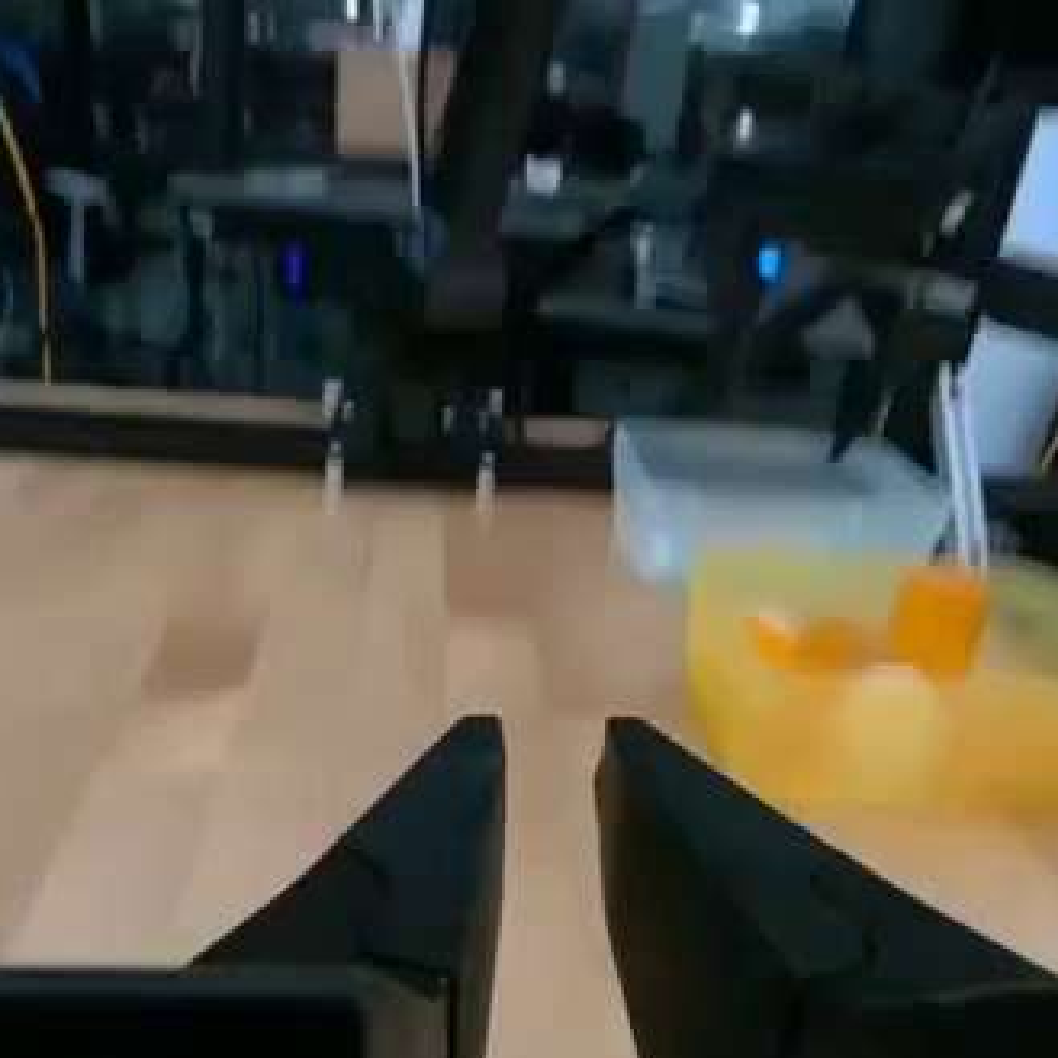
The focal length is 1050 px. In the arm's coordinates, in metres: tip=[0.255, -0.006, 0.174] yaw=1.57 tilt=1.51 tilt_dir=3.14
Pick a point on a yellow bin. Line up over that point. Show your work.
Yellow bin: at (1017, 741)
Where the gripper would land: below the picture
Offset right in the picture ≈ 0.228 m
Offset up in the picture ≈ 0.266 m
Picture right, in the arm's axes = (cos(yaw), sin(yaw)) = (cos(1.57), sin(1.57)) = (0.001, 1.000)
Picture up, in the arm's axes = (-sin(yaw), cos(yaw)) = (-1.000, 0.001)
Move = offset right · picture right + offset up · picture up = 0.228 · (0.001, 1.000) + 0.266 · (-1.000, 0.001) = (-0.266, 0.228) m
Target = tip + move = (0.255, -0.006) + (-0.266, 0.228) = (-0.011, 0.222) m
Distance to move = √((-0.266)² + 0.228²) = 0.350 m
Lined up before the move (within 0.02 m)? 0.350 ≥ 0.02, so no
